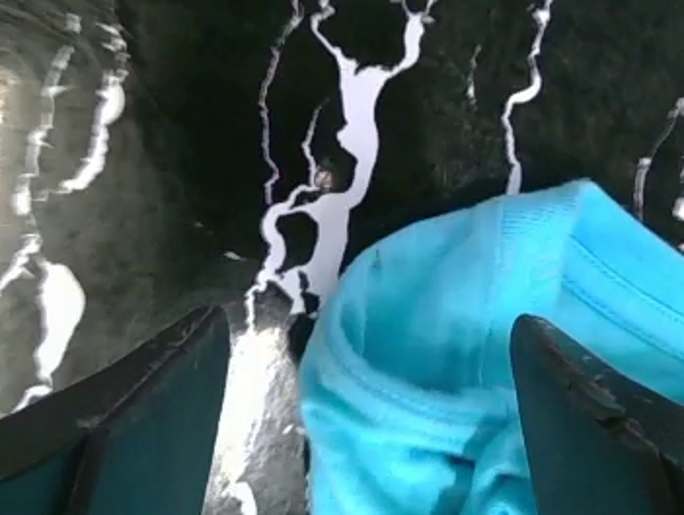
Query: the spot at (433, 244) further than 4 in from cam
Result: Yep
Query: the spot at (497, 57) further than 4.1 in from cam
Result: Yep
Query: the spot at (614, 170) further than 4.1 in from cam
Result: Yep
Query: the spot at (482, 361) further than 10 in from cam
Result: Nope
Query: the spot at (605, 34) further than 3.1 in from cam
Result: Yep
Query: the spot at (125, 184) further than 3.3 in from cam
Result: Yep
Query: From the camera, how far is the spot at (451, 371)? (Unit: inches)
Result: Around 6.7 in
